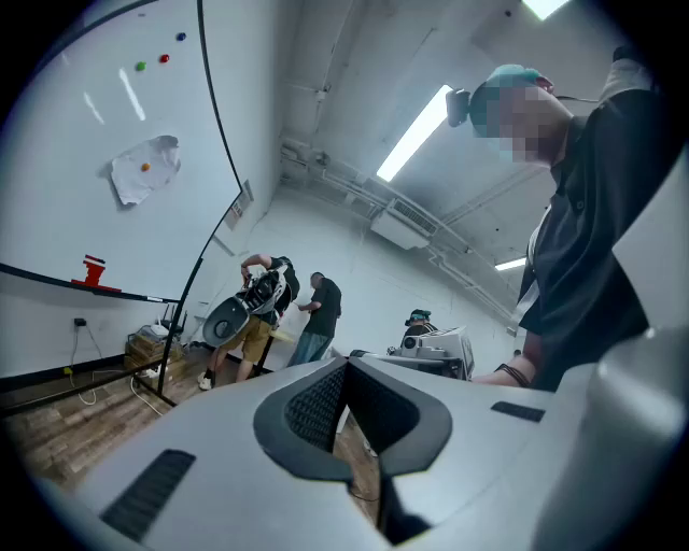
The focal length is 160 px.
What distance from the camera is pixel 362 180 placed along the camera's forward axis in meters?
2.374

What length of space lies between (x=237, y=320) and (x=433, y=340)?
1.614 metres

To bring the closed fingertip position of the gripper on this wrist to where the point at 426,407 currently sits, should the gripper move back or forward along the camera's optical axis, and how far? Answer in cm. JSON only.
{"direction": "back", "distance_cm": 5.9}

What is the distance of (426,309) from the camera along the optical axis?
324.3cm

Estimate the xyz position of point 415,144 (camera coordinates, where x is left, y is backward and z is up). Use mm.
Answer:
(-690, -1267, 1299)

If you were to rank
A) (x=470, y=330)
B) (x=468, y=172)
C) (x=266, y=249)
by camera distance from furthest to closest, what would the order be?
(x=470, y=330)
(x=266, y=249)
(x=468, y=172)

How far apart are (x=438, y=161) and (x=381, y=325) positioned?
2.754 m

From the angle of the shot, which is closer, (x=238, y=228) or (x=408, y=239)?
(x=238, y=228)

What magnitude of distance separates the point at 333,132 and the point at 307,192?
1281 millimetres

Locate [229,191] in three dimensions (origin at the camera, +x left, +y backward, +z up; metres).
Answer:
(0.790, -0.905, 0.588)

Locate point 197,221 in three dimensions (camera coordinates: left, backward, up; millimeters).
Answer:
(869, -738, 327)

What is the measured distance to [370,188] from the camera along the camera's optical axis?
100.11 inches

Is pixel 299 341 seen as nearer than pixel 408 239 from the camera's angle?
Yes

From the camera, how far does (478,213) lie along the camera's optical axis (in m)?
2.155

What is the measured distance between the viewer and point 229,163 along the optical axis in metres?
0.752

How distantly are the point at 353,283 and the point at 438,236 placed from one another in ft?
6.447

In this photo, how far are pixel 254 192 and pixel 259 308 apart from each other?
170.4 cm

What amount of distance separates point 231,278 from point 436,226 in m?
3.406

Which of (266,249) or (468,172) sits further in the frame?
(266,249)

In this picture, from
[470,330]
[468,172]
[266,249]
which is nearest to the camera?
[468,172]

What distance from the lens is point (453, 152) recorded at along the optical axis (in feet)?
4.968

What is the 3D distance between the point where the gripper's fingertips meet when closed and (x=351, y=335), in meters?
2.715

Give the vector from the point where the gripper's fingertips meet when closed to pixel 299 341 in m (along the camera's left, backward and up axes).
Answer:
(0.508, -1.591, -0.676)

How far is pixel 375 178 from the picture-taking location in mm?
2078

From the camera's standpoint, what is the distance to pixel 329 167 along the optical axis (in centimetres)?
226.4

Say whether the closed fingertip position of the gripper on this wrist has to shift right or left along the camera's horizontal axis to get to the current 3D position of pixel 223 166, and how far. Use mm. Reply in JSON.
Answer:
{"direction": "left", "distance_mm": 727}

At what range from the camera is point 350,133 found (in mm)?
1677
